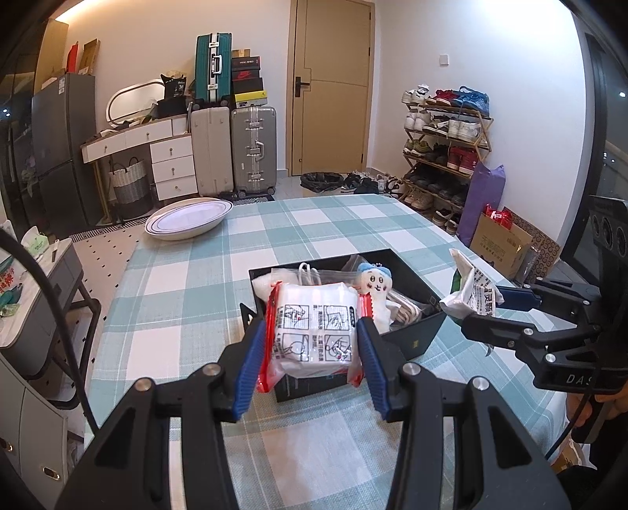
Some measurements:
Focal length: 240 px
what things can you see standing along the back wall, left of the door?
a dark fridge, a white vanity with a mirror and drawers, a basket, some suitcases and a stack of boxes.
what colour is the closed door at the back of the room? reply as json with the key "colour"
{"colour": "beige"}
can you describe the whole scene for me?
a gripper is holding a packaged item over a table with a checked cloth, while a second gripper on the right holds a small white packet. behind the table there's a room with suitcases, a white vanity, a door and a rack full of shoes. a white plate sits near the far left corner of the table.
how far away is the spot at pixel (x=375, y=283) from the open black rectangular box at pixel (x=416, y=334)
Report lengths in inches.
2.6 inches.
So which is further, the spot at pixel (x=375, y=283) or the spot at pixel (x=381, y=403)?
The spot at pixel (x=375, y=283).
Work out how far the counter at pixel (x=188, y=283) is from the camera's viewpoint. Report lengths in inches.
13.2 inches.
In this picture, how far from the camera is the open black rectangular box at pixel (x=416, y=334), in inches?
8.1 inches.
